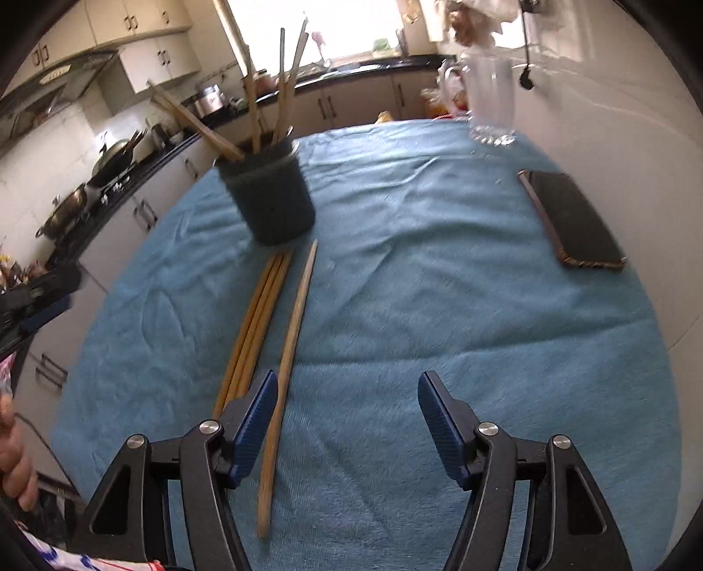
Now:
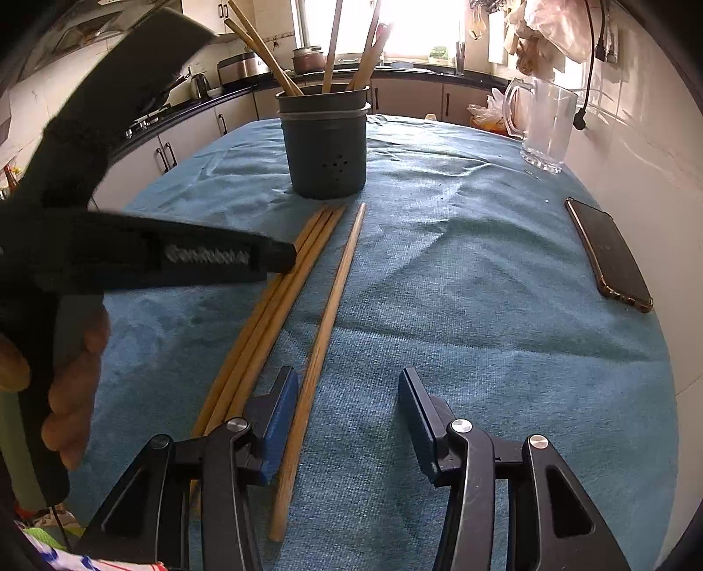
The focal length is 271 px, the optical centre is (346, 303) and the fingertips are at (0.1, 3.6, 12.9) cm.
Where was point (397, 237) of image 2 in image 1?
[346, 267]
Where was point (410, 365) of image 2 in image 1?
[362, 386]
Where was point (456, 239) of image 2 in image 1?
[401, 254]
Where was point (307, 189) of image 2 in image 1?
[264, 238]
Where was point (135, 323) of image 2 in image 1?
[149, 389]
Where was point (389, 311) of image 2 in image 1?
[341, 342]
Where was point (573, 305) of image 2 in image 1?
[527, 289]
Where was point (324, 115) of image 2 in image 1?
[260, 170]
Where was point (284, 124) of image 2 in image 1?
[228, 187]
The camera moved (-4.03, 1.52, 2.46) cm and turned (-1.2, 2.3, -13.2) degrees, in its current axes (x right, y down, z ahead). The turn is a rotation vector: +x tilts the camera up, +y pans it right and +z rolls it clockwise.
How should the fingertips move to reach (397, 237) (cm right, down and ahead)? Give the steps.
In image 1: (346, 267)
Lens distortion: small
With the camera's turn undone = (346, 267) rotated by (1.2, -2.3, 13.2) degrees = (344, 261)
Disparity in x = 344 - 397 = -53 px
Pixels from centre = 344 - 346 = -2 px
Depth = (focal length * move right - pixels from centre * move ahead) / disparity = (271 * (-4.03) - (-2) * 2.46) / (-53) = (-1092.13 - (-4.92)) / (-53) = -1087.21 / (-53) = 20.5 cm
Right of the camera ~ 4.0 cm
Down from the camera ~ -5.2 cm
Offset = (right, down, depth) - fingertips = (4.0, -5.2, 20.5) - (0.1, 3.6, 12.9) = (3.9, -8.8, 7.6) cm
If I closed now, would that point be between the fingertips? no
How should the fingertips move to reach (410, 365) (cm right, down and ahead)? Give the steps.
In image 1: (362, 386)
Lens distortion: small
With the camera's turn undone = (362, 386) rotated by (1.2, -2.3, 13.2) degrees = (333, 380)
Disparity in x = 333 - 410 = -77 px
Pixels from centre = 333 - 346 = -13 px
Depth = (focal length * move right - pixels from centre * move ahead) / disparity = (271 * (-4.03) - (-13) * 2.46) / (-77) = (-1092.13 - (-31.98)) / (-77) = -1060.15 / (-77) = 13.8 cm
Right of the camera ~ 3.4 cm
Down from the camera ~ 3.3 cm
Offset = (right, down, depth) - fingertips = (3.4, 3.3, 13.8) - (0.1, 3.6, 12.9) = (3.3, -0.3, 0.9) cm
If I closed now, would that point be between the fingertips? maybe
